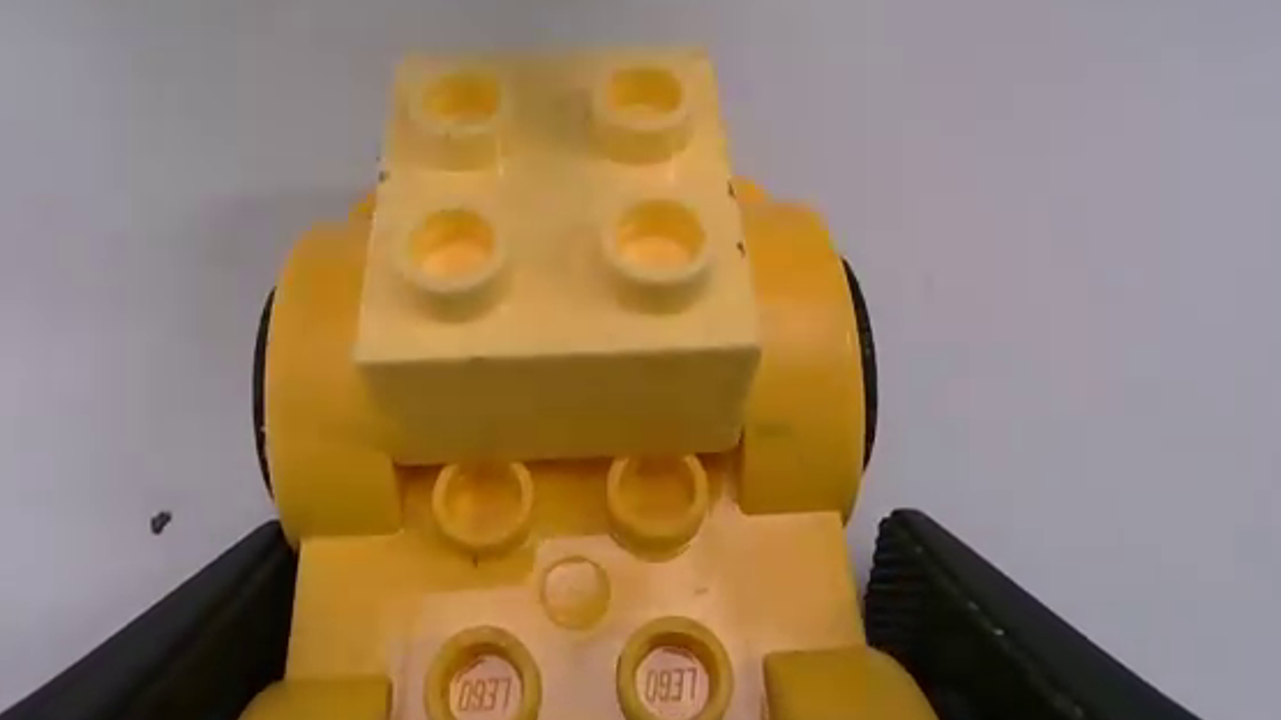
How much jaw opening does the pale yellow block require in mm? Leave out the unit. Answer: 32
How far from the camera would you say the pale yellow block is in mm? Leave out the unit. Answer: 76
